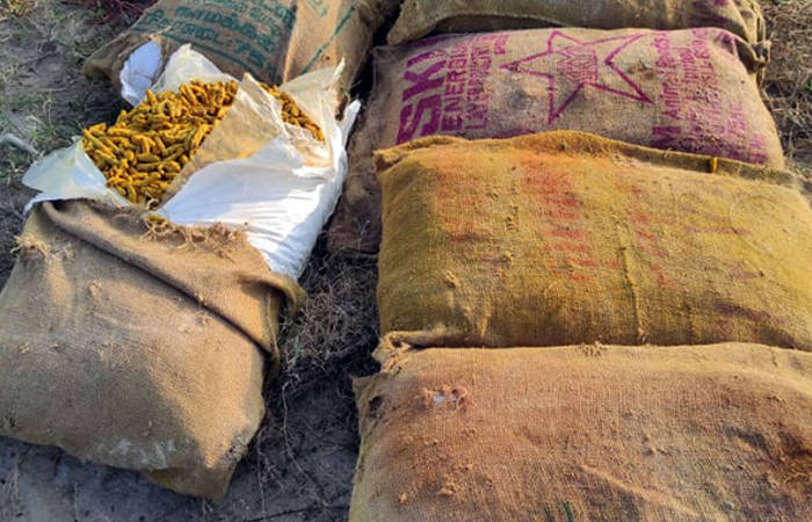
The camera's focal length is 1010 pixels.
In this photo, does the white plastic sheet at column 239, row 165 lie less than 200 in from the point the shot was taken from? Yes.
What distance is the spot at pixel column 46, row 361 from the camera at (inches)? 68 in.
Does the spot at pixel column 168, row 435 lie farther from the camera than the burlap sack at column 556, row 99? No.
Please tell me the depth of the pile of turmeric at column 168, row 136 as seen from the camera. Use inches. 79 in.
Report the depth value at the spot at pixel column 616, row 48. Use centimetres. 210 cm.
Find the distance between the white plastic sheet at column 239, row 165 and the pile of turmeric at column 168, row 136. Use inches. 7 in.
